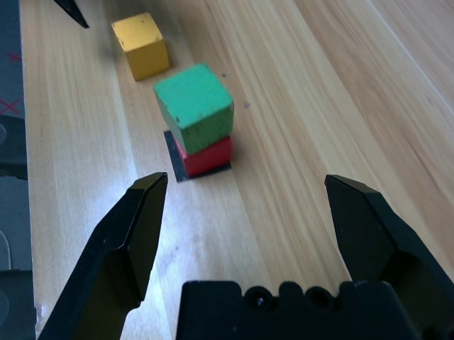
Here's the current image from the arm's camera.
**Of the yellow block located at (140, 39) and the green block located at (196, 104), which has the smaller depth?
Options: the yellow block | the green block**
the green block

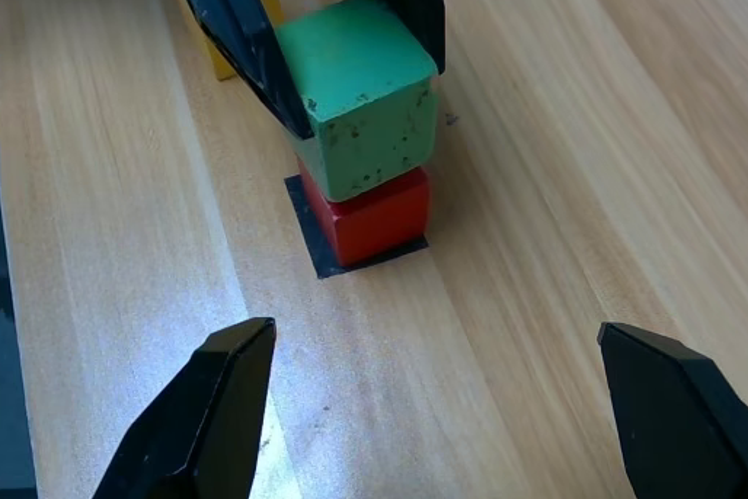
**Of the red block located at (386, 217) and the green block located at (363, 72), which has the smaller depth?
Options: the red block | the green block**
the green block

